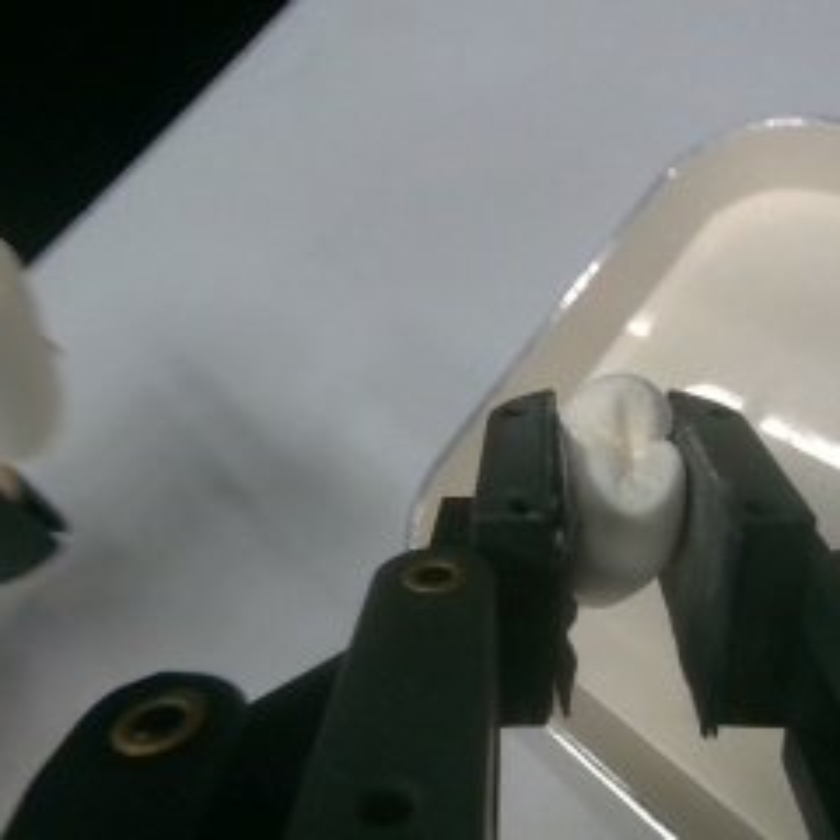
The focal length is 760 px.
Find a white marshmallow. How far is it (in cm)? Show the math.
Pixel: (624, 463)
Endpoints: (618, 375), (632, 592)
Span in the image = sqrt((632 - 618)^2 + (592 - 375)^2) = 217 px
Real span ≈ 3.0 cm
Depth = focal length * real span / span in the image = 760 * 3.0 / 217 = 10.5 cm
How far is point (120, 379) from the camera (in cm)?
30.3
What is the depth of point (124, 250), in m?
0.360
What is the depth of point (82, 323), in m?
0.342
